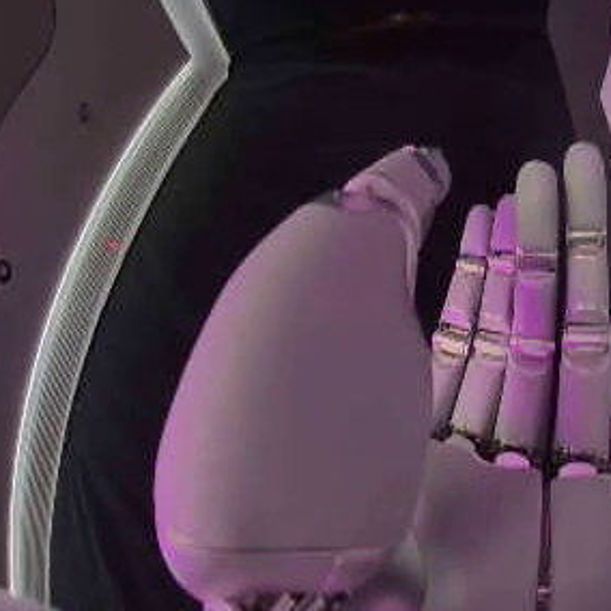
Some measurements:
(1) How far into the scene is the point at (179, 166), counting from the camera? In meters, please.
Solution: About 1.238 m
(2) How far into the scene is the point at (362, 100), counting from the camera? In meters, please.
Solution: About 0.859 m
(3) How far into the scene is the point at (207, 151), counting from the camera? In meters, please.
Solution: About 1.163 m
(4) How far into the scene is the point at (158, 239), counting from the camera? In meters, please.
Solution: About 1.130 m
